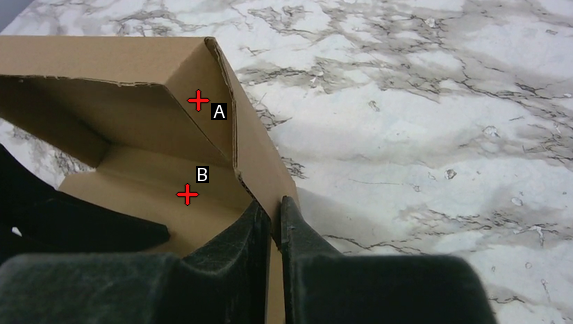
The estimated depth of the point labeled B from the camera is 232 mm.
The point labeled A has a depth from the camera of 118 mm.
